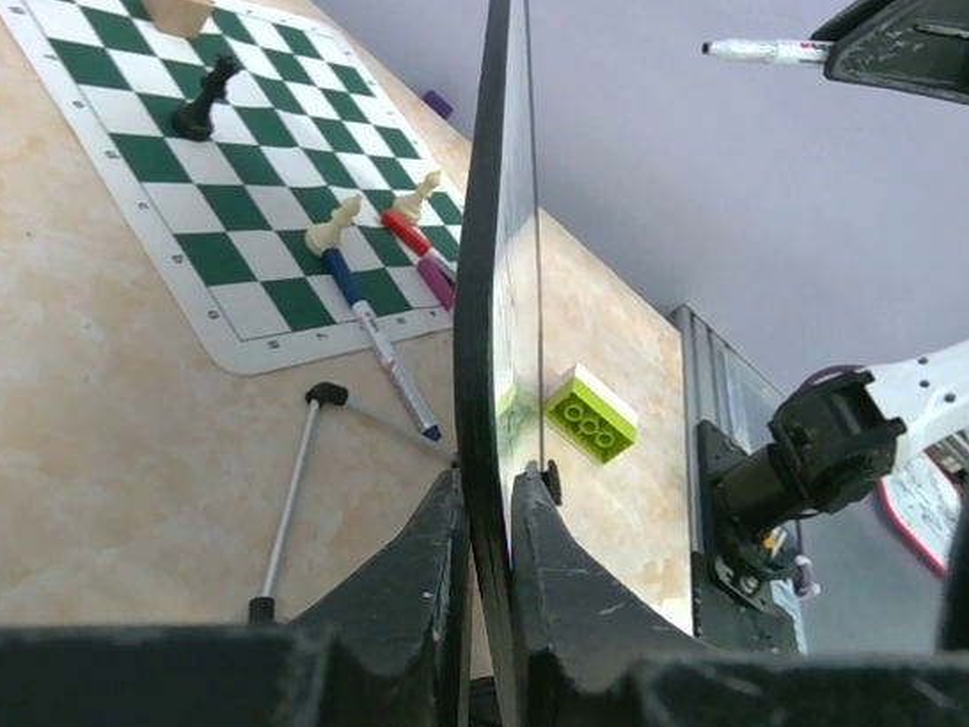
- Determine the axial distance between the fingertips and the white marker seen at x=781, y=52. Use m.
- about 0.218 metres
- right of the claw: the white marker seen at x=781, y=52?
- yes
